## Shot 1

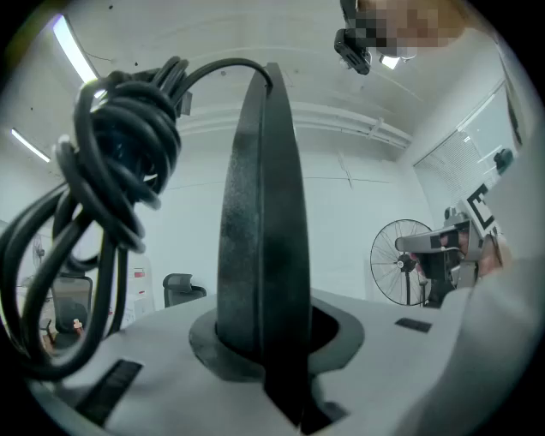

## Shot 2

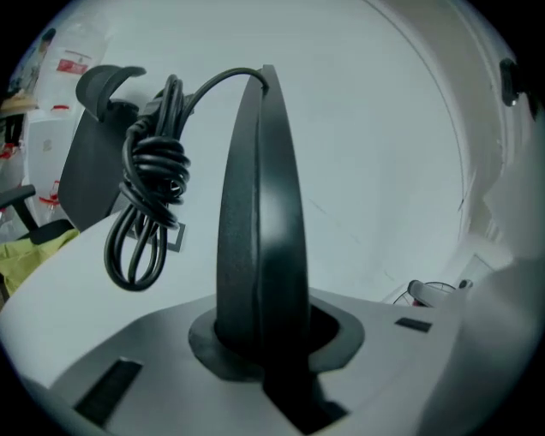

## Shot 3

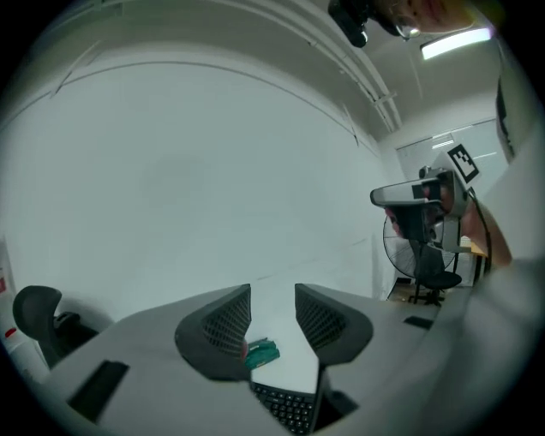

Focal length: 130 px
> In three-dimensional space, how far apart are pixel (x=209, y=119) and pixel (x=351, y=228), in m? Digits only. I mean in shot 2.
0.61
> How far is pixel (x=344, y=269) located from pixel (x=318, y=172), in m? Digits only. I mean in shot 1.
1.17
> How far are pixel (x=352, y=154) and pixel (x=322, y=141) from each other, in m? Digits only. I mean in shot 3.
0.44
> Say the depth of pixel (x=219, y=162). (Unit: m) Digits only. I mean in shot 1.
1.48
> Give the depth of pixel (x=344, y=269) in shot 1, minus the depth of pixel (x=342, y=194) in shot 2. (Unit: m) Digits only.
0.77
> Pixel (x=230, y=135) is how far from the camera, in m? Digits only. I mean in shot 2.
0.31
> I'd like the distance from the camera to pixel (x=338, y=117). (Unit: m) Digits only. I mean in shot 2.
0.31
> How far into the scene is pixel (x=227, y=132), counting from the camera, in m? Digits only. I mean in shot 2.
0.31
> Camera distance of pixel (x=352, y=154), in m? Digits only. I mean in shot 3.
0.98
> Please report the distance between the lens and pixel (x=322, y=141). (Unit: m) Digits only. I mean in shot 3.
0.76
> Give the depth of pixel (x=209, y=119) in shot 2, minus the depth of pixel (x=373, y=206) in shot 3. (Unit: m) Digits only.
-0.81
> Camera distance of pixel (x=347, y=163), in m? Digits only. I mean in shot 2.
0.37
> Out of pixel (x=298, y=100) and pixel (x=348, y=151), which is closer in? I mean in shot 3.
pixel (x=298, y=100)
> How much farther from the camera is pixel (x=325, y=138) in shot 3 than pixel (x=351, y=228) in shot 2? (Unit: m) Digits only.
0.32
